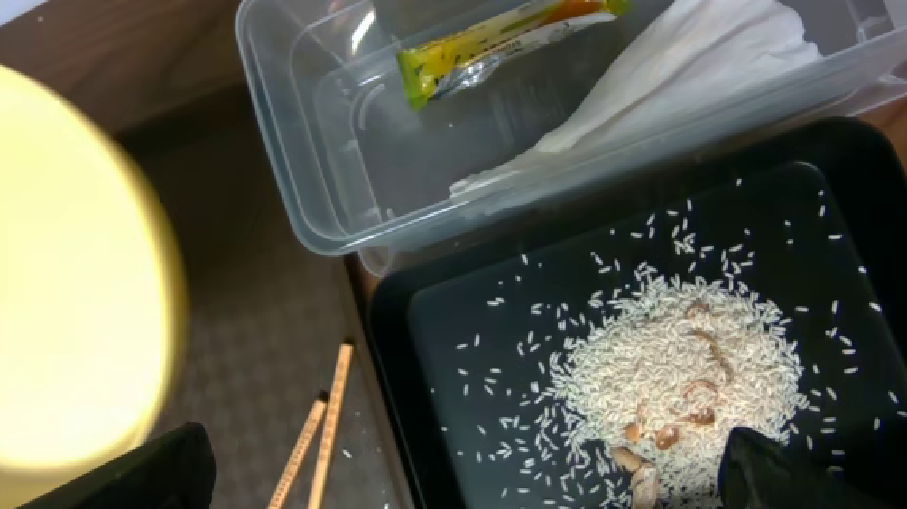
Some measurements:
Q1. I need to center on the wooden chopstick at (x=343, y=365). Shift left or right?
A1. Left.

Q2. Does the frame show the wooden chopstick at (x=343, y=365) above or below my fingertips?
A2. Above.

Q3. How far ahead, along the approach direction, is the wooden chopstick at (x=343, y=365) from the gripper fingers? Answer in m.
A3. ~0.198 m.

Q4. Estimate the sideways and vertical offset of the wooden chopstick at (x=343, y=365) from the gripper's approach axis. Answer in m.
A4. Left: 0.074 m and down: 0.108 m.

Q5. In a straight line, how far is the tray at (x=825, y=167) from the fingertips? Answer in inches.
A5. ~11.2 in.

